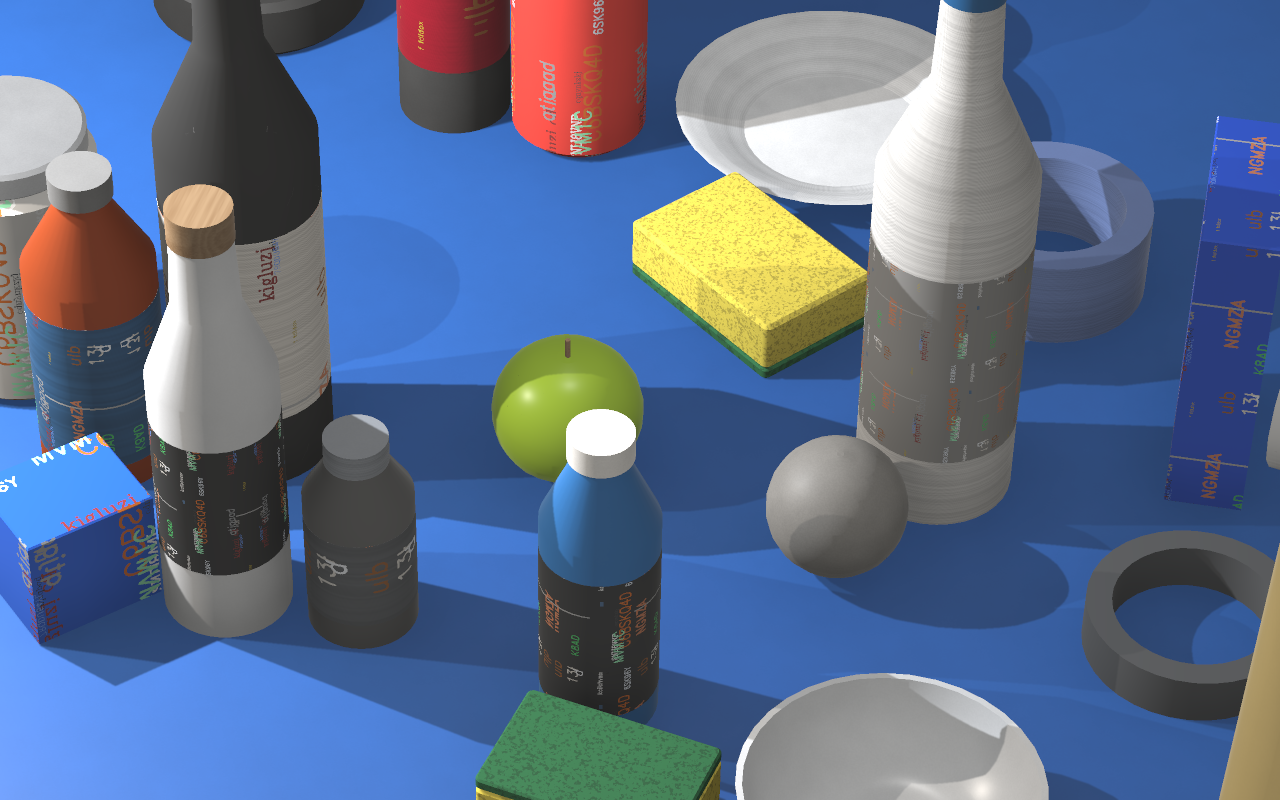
The estimated distance from the bottle @ (360, 537) to the point at (750, 197) is 0.3 m.
Between the plate @ (804, 100) and the point at (1065, 724), the distance is 0.5 m.
Relative to the camera, the box @ (75, 538) sits at a depth of 1.7 m.
The depth at the bottle @ (360, 537) is 1.7 m.
The plate @ (804, 100) has a depth from the camera of 2.1 m.
